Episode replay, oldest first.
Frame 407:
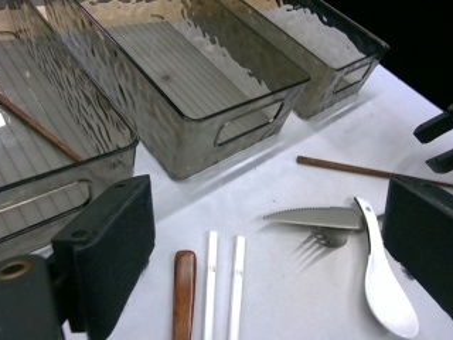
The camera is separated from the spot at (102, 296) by 7.0 centimetres.
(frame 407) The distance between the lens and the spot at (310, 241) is 27.4 centimetres.
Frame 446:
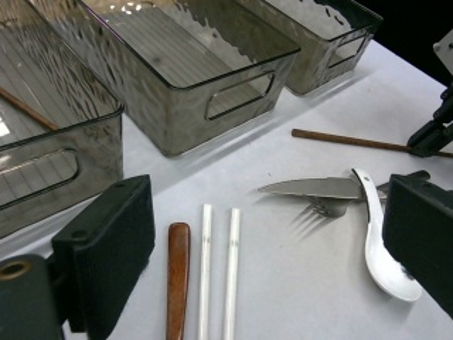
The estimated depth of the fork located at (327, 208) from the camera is 27.3 centimetres.
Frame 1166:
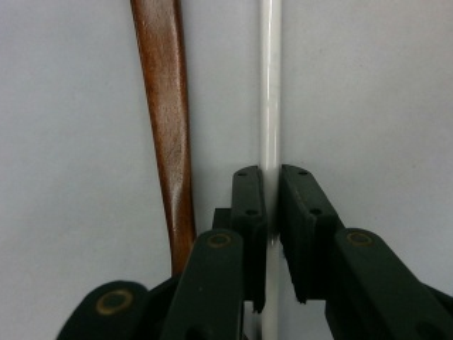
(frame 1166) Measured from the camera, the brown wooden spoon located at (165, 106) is 10.1 centimetres away.
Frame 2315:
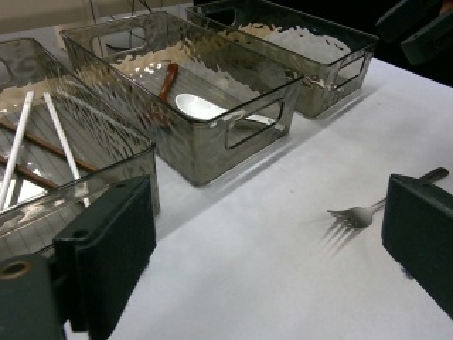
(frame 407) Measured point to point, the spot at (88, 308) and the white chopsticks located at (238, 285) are 17.8 centimetres apart.
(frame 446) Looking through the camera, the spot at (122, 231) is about 7.8 centimetres away.
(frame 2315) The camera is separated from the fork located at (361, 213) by 28.7 centimetres.
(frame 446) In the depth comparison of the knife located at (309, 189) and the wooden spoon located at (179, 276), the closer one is the wooden spoon.
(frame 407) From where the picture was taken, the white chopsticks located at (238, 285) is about 23.2 centimetres away.
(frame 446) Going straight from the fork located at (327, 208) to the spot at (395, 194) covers 19.4 centimetres.
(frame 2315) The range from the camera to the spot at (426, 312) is 22.2 centimetres.
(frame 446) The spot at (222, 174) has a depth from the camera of 27.7 centimetres.
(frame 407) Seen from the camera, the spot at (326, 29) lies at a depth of 46.3 centimetres.
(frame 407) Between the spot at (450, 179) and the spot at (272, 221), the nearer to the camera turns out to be the spot at (272, 221).
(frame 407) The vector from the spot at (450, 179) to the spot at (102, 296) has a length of 45.1 centimetres.
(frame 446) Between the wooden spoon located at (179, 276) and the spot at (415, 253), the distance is 15.9 centimetres.
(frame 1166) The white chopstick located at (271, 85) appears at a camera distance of 10.4 centimetres.
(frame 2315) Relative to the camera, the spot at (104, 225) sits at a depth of 6.9 centimetres.
